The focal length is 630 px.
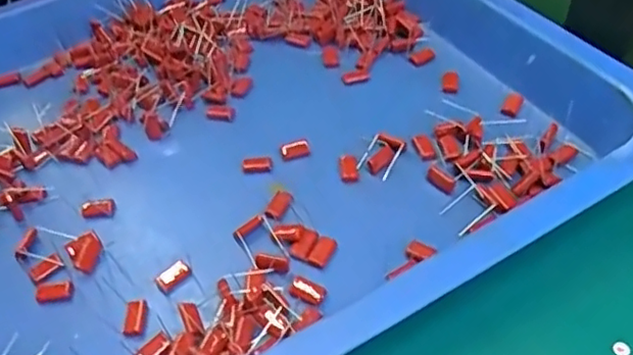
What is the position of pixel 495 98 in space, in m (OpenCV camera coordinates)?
(0.104, -0.046, 0.366)

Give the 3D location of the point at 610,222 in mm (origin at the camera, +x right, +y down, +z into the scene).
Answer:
(138, 21, 296)

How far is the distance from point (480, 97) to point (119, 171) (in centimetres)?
21.0

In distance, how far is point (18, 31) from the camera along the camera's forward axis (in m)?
0.431

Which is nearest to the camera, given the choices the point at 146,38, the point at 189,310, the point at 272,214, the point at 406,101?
the point at 189,310

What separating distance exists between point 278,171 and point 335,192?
0.034 metres

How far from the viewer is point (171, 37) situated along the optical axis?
1.361 ft

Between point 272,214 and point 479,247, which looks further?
point 272,214

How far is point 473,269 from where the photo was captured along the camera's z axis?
25.1 cm

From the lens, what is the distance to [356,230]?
310 mm

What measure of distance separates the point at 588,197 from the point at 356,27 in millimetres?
201

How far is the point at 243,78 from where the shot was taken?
1.287ft

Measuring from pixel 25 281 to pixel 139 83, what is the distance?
14.0 centimetres

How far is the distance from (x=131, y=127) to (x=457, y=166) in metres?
0.189

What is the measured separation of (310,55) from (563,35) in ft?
0.495

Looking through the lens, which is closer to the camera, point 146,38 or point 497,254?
point 497,254

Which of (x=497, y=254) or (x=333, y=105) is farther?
(x=333, y=105)

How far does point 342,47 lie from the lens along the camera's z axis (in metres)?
0.407

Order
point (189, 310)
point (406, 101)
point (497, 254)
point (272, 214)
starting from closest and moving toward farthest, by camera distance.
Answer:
1. point (497, 254)
2. point (189, 310)
3. point (272, 214)
4. point (406, 101)

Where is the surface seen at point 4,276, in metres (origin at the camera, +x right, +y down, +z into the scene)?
(-0.151, 0.048, 0.304)

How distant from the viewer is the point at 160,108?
14.53 inches

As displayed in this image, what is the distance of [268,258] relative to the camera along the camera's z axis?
0.952 ft

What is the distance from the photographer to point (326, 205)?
1.046 feet
